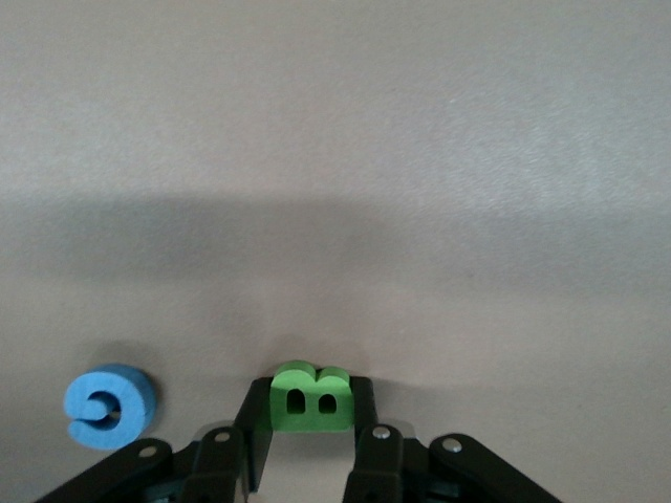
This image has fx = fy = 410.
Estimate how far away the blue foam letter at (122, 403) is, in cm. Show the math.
Physical size ≈ 3.3 cm
Endpoints: (67, 414), (155, 398)
Apparent size = √((155 − 67)² + (414 − 398)²) = 89 px
Depth = focal length × physical size ÷ apparent size = 410 × 3.3 ÷ 89 = 15.2 cm
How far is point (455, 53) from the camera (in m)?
0.140
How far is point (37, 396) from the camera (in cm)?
16.2
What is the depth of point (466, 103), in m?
0.142
